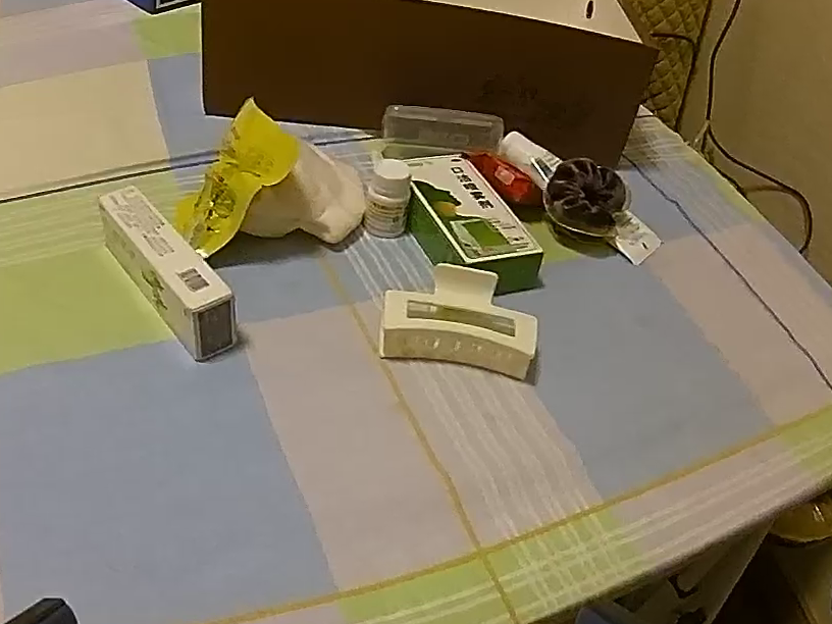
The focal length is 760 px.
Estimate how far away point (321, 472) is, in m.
0.372
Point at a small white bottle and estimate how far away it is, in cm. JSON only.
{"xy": [387, 199], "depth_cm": 46.8}
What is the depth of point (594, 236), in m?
0.481
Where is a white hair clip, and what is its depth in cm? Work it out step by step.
Pixel: (459, 331)
Endpoints: (380, 305), (537, 331)
Span in the image = sqrt((537 - 380)**2 + (331 - 305)**2) = 159 px
Actual span ~ 8.8 cm
Distance = focal length * actual span / span in the image = 760 * 8.8 / 159 = 42.1 cm
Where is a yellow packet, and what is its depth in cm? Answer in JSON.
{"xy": [240, 178], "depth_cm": 43.5}
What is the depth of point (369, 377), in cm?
41.2
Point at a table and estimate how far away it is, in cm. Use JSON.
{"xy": [163, 510], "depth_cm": 35.2}
